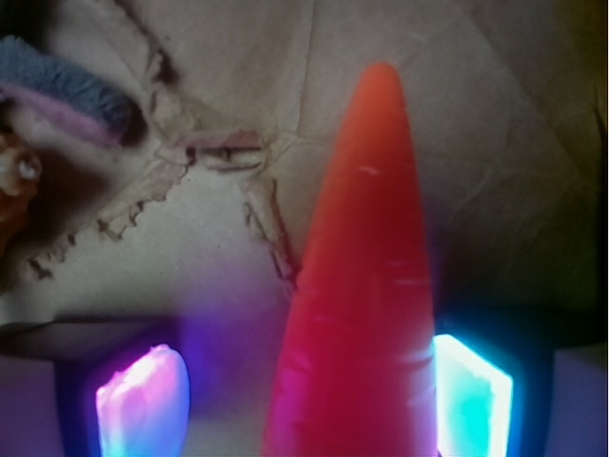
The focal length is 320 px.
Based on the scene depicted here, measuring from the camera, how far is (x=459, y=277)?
5.6 cm

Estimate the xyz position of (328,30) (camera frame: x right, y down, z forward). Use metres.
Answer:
(0.006, -0.033, 0.050)

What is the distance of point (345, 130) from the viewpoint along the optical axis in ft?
0.17

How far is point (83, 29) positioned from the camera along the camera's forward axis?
0.161 feet

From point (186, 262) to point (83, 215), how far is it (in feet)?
0.06

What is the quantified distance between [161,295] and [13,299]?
0.095 feet

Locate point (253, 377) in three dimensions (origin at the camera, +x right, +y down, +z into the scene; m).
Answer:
(-0.007, 0.027, 0.057)

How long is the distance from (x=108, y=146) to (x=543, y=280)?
0.08 meters

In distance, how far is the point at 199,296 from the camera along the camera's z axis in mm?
55

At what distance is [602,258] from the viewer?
57 mm

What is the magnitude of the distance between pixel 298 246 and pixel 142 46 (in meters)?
0.04

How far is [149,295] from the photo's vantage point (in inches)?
2.14

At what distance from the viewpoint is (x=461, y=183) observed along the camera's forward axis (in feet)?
0.18

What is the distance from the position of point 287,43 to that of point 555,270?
0.212 feet

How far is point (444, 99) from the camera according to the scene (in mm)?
52

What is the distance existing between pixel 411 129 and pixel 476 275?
0.03 m

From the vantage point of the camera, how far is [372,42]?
0.05 m

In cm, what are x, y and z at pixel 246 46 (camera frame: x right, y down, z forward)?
(-0.7, -3.1, 5.0)
